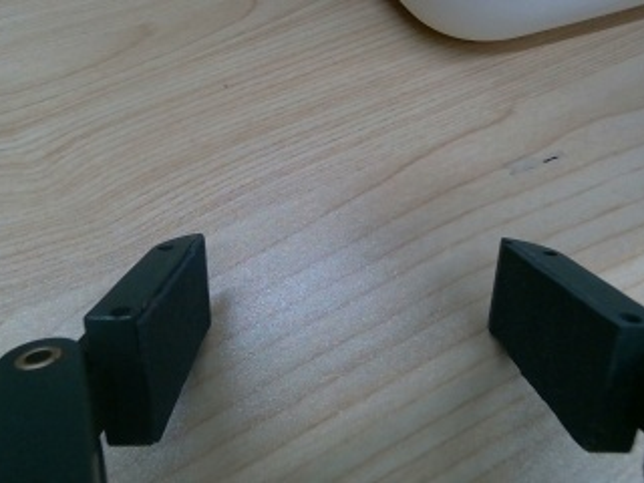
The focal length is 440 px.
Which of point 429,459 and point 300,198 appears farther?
point 300,198

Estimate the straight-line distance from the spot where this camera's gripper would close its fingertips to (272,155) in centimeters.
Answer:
4.2

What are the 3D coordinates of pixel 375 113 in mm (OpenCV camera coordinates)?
(17, -41, 140)

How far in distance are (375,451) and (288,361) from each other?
0.03 meters

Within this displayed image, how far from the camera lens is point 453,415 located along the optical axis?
3.80 inches

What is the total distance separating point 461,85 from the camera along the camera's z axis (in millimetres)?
147

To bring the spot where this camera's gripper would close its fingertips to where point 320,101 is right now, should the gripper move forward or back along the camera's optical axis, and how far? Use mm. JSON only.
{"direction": "forward", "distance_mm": 28}

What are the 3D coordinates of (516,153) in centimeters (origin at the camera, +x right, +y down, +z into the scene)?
(5.9, -2.7, 13.4)

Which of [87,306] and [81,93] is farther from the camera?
[81,93]

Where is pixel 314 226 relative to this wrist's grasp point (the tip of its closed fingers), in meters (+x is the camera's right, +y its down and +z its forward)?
(-0.008, -0.012, 0.005)

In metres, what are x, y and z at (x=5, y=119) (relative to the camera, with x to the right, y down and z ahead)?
(-0.100, -0.038, 0.134)

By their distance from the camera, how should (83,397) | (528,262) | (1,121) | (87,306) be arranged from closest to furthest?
(83,397)
(528,262)
(87,306)
(1,121)

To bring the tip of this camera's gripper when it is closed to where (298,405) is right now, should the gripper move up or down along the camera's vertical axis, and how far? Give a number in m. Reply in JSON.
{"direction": "down", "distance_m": 0.029}

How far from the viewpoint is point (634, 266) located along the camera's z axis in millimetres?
116

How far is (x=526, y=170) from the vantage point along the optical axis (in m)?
0.13

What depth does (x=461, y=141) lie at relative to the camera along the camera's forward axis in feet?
0.44

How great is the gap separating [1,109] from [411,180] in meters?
0.13

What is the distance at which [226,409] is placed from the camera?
0.10 m

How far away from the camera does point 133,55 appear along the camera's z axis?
15.0cm

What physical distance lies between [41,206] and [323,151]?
81mm

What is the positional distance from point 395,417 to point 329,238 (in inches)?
1.85

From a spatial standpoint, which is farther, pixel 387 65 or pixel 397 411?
pixel 387 65

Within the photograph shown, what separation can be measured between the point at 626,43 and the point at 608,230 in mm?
86

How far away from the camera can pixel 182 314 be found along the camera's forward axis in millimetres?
79

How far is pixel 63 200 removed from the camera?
12.0 centimetres

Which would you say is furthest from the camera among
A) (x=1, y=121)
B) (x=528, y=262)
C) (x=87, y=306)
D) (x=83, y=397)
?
(x=1, y=121)

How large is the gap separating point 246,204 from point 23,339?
0.209 feet
